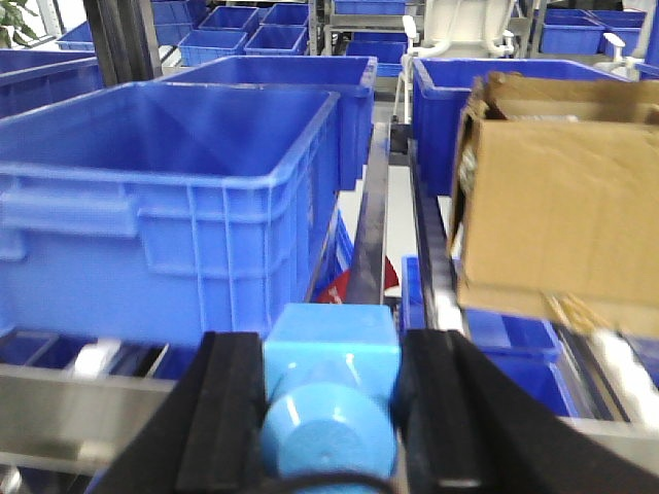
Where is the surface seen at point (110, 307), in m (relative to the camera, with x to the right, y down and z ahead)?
(-0.185, 0.064, 0.447)

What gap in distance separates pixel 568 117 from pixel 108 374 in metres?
0.626

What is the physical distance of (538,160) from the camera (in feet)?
1.470

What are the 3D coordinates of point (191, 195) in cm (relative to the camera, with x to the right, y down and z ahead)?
(-9.9, -2.8, 37.8)

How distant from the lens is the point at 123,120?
745 mm

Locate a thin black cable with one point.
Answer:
(309, 479)

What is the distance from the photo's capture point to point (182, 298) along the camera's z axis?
1.417ft

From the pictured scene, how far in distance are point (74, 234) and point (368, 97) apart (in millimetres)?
490

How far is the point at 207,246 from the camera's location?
404 millimetres

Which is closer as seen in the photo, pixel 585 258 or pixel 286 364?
pixel 286 364

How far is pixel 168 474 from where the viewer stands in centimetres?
7.3

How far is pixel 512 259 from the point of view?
1.613ft

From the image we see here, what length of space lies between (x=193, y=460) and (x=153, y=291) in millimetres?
378

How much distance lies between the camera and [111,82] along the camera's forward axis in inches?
40.84

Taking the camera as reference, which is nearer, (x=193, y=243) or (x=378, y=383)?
(x=378, y=383)

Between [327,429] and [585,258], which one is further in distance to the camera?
[585,258]

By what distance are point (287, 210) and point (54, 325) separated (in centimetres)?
23.5

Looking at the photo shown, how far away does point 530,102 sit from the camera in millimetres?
699
